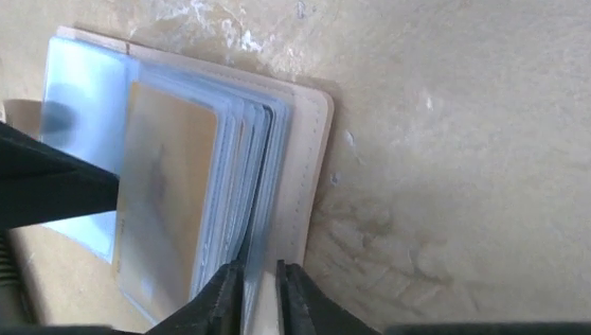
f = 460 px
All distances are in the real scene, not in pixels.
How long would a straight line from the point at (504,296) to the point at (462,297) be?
11 mm
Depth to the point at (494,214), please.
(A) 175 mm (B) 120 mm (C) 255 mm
B
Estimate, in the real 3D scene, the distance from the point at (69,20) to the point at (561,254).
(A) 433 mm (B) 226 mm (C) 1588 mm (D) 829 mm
B
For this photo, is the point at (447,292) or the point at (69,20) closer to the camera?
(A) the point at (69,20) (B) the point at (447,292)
B
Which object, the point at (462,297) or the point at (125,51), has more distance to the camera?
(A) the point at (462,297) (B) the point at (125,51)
B
